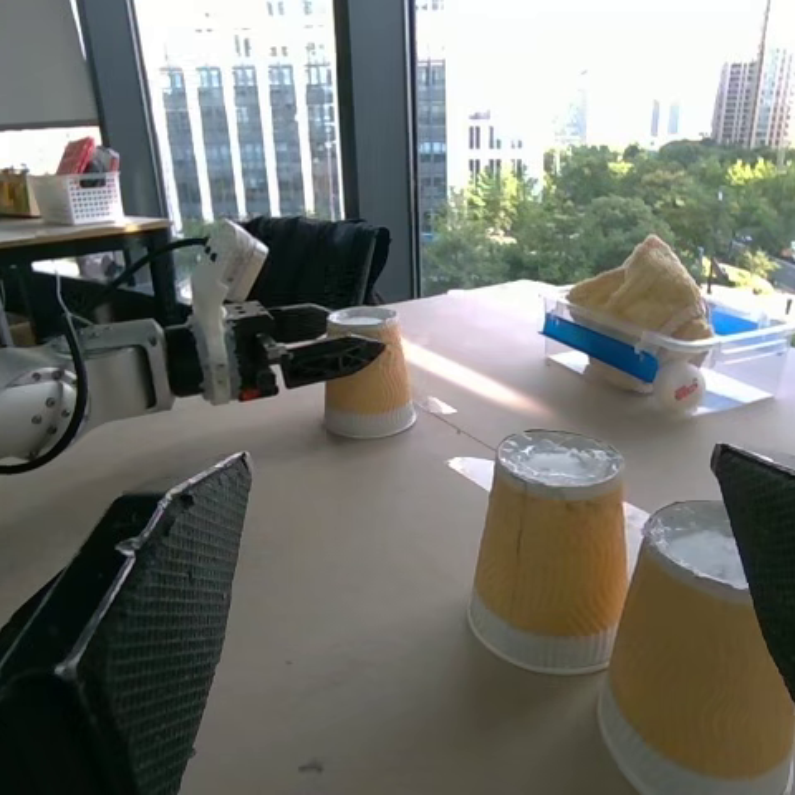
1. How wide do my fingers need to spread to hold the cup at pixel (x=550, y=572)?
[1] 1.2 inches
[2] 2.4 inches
2
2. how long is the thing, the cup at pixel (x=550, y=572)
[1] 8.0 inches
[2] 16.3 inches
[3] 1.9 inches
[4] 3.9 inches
4
